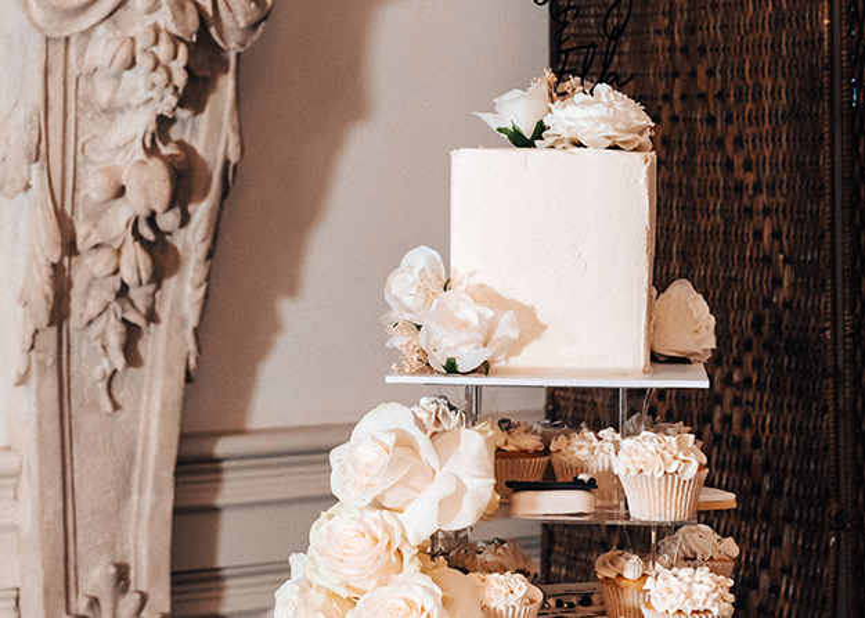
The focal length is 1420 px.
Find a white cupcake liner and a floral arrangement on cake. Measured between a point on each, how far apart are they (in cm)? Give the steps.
White cupcake liner: at (662, 495), depth ~ 104.6 cm
Floral arrangement on cake: at (570, 117), depth ~ 107.5 cm
Gap across the image ~ 28.9 cm
Depth gap = 107.5 - 104.6 = 2.9 cm
Total distance = sqrt(gap across the image**2 + depth gap**2) = sqrt(28.9**2 + 2.9**2) = 29.0 cm
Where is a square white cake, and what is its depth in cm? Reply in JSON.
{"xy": [558, 254], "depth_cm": 106.9}
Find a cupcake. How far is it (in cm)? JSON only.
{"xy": [660, 475], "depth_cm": 104.3}
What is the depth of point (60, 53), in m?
1.373
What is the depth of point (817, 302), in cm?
139.7
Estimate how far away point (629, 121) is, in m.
1.071
